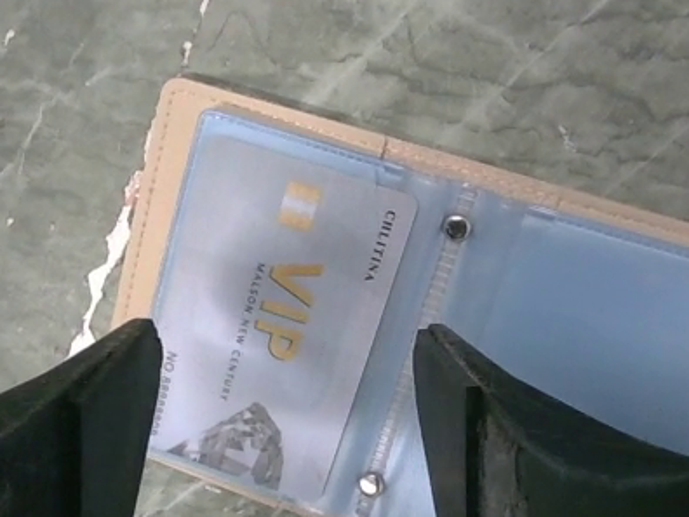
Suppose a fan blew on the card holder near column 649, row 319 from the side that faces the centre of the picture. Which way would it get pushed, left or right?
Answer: Right.
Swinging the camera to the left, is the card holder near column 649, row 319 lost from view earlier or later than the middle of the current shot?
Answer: Earlier.
